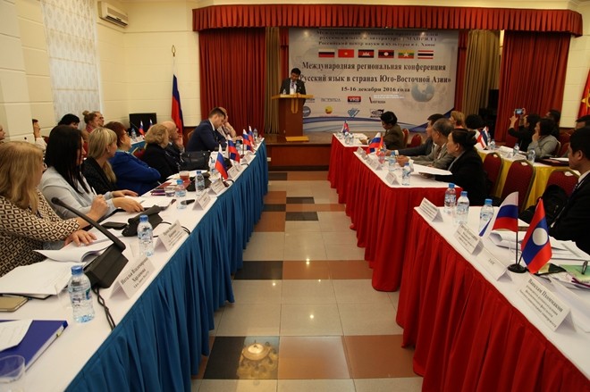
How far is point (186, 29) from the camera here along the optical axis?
27.0ft

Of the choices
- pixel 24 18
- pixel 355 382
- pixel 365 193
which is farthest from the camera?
pixel 24 18

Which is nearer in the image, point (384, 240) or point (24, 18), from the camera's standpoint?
point (384, 240)

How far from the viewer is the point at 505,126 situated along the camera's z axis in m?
8.95

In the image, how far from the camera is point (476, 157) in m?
2.98

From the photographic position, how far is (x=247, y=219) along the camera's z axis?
3797mm

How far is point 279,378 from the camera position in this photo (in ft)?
6.73

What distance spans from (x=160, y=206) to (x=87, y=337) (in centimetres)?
130

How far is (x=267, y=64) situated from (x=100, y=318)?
8.00 m

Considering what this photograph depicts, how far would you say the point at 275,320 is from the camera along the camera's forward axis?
8.45ft

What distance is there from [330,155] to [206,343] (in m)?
5.21

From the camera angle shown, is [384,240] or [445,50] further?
[445,50]

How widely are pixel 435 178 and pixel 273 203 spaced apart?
2622mm

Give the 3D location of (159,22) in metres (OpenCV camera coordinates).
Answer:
(-2.71, -3.47, 8.17)

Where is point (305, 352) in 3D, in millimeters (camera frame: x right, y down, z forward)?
(57, 862, 2248)

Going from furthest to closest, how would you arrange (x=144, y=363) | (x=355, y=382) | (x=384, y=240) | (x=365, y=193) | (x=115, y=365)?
(x=365, y=193), (x=384, y=240), (x=355, y=382), (x=144, y=363), (x=115, y=365)

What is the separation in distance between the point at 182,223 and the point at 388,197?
1443 millimetres

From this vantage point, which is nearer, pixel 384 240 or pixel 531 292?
pixel 531 292

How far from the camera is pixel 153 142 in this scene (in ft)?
11.8

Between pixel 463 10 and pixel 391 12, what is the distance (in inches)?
55.3

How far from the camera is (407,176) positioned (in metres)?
3.02

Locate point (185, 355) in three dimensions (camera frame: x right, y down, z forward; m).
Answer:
(-0.48, 0.70, 1.78)

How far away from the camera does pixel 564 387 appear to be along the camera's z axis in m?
1.05
